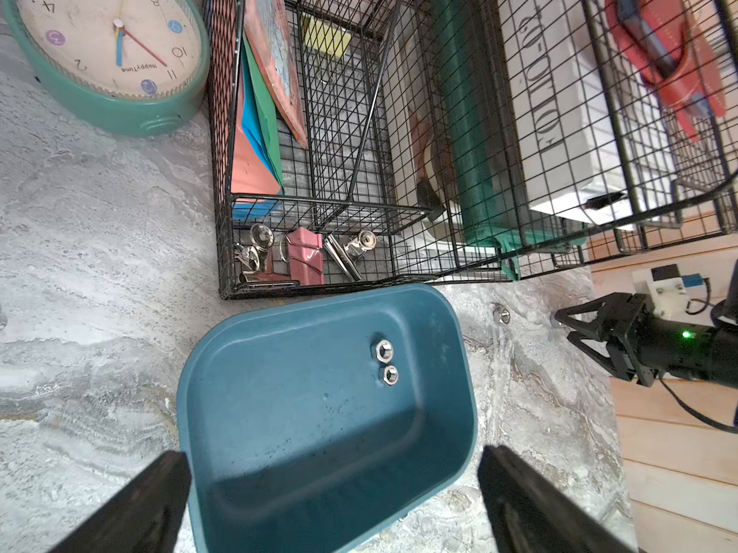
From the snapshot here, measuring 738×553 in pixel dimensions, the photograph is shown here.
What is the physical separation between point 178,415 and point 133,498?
0.116 m

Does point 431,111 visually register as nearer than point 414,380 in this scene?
Yes

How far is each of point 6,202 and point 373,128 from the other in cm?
32.6

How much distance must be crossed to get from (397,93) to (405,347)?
254 mm

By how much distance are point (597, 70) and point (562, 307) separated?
0.404 meters

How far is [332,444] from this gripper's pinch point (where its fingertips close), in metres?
0.206

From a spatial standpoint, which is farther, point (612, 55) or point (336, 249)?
point (336, 249)

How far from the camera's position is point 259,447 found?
24.2 centimetres

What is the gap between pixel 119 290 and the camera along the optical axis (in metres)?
0.208

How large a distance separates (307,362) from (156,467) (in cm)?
20.2

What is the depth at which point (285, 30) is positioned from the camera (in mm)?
270

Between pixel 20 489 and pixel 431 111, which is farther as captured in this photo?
pixel 431 111

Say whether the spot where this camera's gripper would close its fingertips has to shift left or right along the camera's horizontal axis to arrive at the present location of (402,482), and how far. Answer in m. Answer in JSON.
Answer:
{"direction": "right", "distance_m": 0.038}

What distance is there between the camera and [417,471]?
0.277 meters

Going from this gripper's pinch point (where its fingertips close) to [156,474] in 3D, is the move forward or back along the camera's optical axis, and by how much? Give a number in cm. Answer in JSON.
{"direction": "back", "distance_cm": 2.1}

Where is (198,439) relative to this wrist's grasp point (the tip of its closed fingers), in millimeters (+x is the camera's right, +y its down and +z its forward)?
(-114, 59, 117)

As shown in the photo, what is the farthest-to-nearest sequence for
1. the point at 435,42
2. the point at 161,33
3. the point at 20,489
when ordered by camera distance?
the point at 435,42
the point at 161,33
the point at 20,489

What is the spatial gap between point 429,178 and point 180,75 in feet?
0.722

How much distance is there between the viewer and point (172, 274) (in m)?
0.229

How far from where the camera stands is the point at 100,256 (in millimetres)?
205

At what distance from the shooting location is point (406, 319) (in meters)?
0.326

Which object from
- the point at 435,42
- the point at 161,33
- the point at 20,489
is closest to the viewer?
the point at 20,489

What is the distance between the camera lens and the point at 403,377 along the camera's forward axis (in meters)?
0.328

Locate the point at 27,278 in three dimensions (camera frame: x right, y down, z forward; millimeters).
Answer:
(-226, 1, 181)

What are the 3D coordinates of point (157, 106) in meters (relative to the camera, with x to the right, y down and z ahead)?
(-0.155, -0.116, 0.212)

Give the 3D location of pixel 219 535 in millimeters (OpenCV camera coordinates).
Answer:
(-107, 174, 208)

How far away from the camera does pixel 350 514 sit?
0.769 ft
